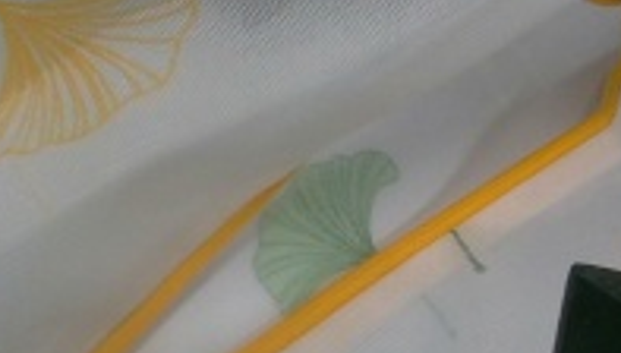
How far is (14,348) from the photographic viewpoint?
14.1 centimetres

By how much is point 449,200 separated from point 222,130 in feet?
0.226

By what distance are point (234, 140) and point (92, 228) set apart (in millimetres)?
46

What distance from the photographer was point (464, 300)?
7.77 inches

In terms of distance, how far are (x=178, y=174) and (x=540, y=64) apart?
129 mm

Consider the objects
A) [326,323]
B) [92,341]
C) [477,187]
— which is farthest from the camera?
[477,187]

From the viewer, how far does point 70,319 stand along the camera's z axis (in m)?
0.149

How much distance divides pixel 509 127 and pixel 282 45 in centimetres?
7.5

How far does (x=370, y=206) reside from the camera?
0.195m

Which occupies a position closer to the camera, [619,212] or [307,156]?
[307,156]

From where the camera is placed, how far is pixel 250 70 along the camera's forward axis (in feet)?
0.638

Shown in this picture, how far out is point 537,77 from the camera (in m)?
0.238

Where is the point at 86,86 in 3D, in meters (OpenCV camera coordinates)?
(-0.057, -0.023, 0.172)

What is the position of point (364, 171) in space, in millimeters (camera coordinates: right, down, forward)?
(14, -1, 198)

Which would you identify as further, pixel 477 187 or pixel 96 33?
pixel 477 187

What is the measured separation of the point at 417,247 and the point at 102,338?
91 millimetres

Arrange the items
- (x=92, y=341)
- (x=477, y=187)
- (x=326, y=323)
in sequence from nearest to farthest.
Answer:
(x=92, y=341) < (x=326, y=323) < (x=477, y=187)

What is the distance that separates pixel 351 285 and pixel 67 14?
4.08 inches

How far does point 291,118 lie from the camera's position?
19.5cm

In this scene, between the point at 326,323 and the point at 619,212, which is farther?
the point at 619,212

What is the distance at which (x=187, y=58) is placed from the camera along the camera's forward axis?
18.8 cm

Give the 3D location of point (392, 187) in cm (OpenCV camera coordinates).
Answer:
(2.2, 0.3, 20.1)

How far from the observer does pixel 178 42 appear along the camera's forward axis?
0.188m
